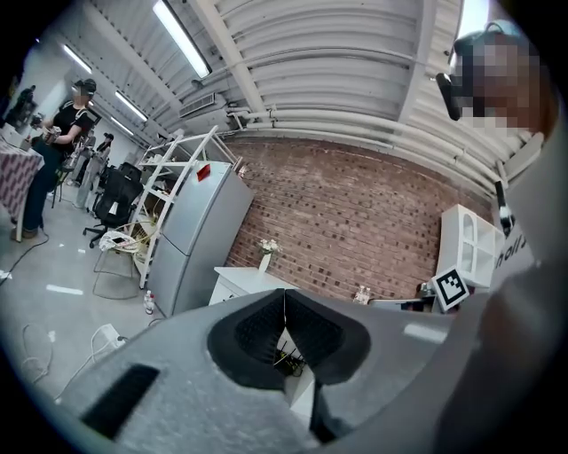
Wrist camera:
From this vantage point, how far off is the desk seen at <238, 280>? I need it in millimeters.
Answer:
Depth: 794 mm.
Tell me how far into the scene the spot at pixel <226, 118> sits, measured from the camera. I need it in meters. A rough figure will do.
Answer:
Maybe 1.78 m.
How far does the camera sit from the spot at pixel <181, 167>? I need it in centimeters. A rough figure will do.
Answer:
Close to 127 cm.
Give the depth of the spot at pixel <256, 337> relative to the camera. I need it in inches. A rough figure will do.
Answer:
Roughly 3 in from the viewpoint.
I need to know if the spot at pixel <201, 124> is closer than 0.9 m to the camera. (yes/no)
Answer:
no
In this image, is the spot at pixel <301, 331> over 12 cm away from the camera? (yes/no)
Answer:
no
